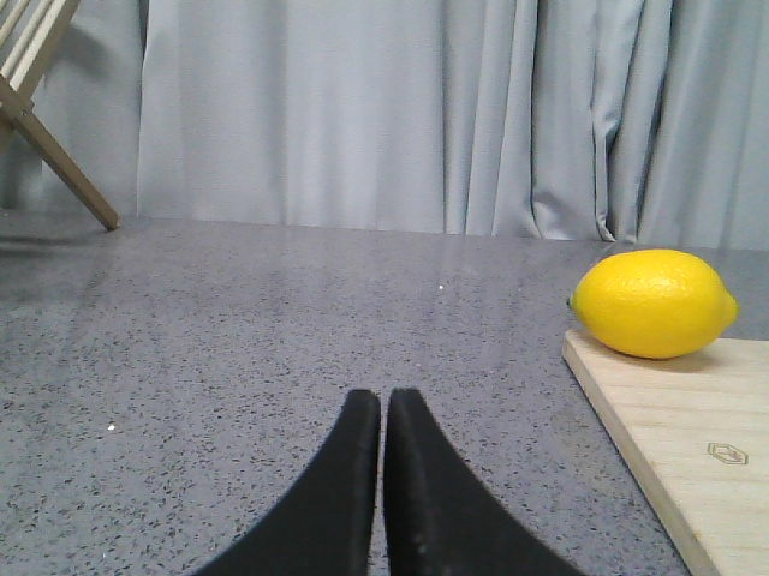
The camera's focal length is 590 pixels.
| gap fingertips the lemon | 271mm |
